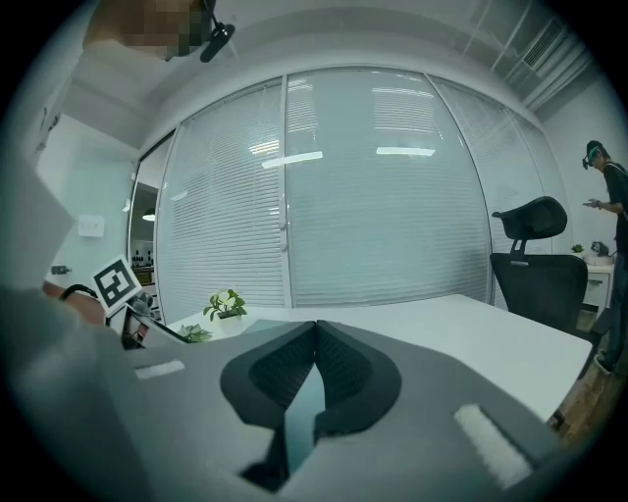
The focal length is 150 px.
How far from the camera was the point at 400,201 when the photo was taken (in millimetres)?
582

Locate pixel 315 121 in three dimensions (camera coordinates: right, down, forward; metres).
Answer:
(-0.002, -0.687, 0.651)

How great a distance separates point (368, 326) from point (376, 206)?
1.552 ft

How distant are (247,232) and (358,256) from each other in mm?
531

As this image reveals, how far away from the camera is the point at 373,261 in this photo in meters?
0.596

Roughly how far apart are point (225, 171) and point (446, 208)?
1.189 m

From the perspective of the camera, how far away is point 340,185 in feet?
2.043

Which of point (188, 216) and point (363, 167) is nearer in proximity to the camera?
point (363, 167)

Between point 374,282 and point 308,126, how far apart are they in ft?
2.765

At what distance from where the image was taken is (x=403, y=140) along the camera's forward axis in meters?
0.580

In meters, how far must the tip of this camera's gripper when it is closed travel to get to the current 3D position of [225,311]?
0.391

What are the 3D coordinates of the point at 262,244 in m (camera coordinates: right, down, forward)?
(-0.250, -0.020, 0.673)

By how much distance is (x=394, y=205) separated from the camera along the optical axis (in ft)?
1.923

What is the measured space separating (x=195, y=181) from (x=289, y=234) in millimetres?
787

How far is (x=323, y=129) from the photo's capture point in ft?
2.107

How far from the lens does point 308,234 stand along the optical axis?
64.0 cm

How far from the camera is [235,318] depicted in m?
0.386

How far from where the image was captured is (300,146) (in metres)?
0.657

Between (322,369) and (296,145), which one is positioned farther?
(296,145)

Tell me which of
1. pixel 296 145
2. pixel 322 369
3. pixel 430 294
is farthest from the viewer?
pixel 296 145

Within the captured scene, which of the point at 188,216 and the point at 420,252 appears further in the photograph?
the point at 188,216

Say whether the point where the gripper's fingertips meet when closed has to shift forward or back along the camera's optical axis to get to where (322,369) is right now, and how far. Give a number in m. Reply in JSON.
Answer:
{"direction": "back", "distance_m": 0.019}

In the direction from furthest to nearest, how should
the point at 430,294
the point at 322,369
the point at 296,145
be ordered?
the point at 296,145 > the point at 430,294 > the point at 322,369

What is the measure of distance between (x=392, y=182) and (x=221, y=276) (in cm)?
96.5

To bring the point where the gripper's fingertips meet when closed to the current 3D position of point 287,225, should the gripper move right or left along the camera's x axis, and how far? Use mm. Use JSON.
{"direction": "left", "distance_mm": 117}

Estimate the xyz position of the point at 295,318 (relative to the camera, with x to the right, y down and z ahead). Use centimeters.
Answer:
(-7.4, 25.8, 51.9)

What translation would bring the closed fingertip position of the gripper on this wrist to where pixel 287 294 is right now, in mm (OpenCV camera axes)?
(-119, 148, 523)
